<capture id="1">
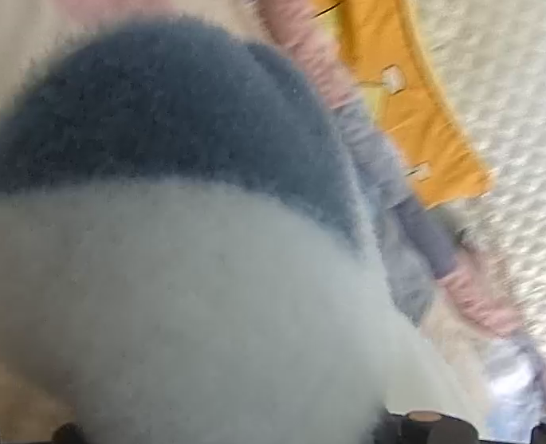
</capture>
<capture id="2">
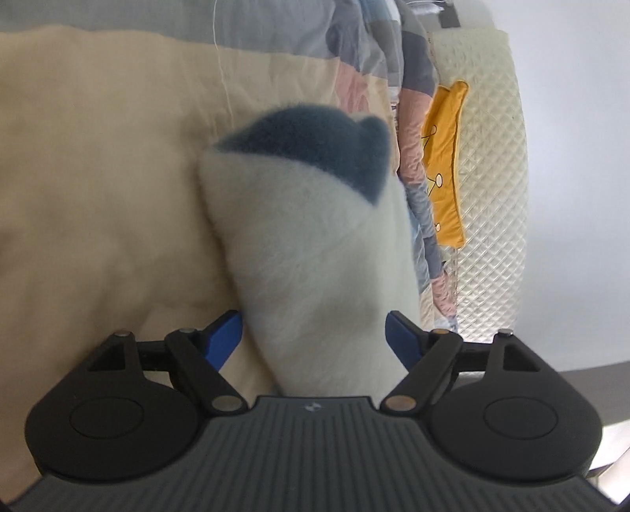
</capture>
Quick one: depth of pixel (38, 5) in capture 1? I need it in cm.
29.7 cm
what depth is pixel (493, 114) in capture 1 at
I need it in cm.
115.2 cm
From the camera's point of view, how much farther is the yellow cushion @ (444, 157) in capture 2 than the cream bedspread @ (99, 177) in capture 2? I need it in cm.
87.4 cm
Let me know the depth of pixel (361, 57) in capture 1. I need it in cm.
93.7 cm
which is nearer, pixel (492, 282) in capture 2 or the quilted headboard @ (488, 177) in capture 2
the quilted headboard @ (488, 177) in capture 2
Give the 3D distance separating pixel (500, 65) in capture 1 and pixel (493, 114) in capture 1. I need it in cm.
10.3 cm
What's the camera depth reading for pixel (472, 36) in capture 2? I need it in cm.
84.7 cm
